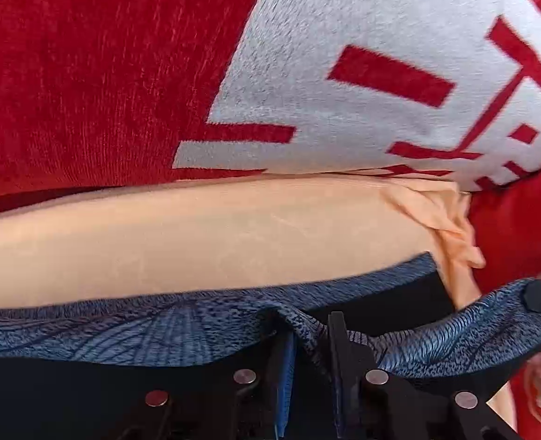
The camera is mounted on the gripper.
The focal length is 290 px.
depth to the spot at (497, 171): 22.1 cm.
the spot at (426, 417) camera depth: 5.6 cm.
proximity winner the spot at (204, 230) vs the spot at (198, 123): The spot at (198, 123).
